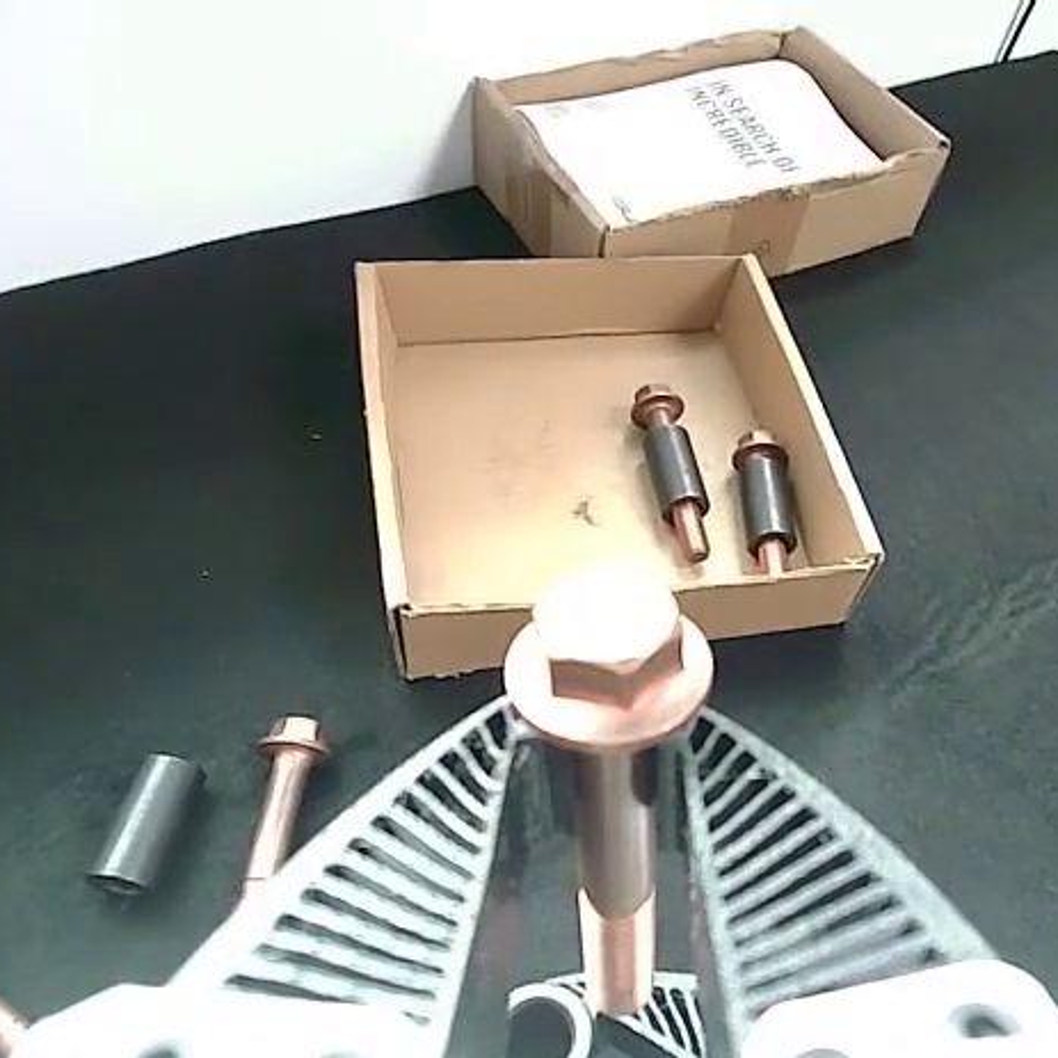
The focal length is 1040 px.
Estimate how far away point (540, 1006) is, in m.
0.271
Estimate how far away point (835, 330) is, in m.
0.472
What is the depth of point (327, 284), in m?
0.415
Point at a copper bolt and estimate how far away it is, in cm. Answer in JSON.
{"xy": [656, 410], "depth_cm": 38.7}
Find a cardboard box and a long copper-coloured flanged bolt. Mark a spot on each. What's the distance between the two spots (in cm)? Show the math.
Cardboard box: at (800, 227), depth ≈ 45.8 cm
Long copper-coloured flanged bolt: at (291, 743), depth ≈ 28.5 cm
Offset in the image plane ≈ 24.9 cm
Depth offset = 45.8 − 28.5 = 17.3 cm
Total distance = √(offset in the image plane² + depth offset²) = √(24.9² + 17.3²) = 30.3 cm
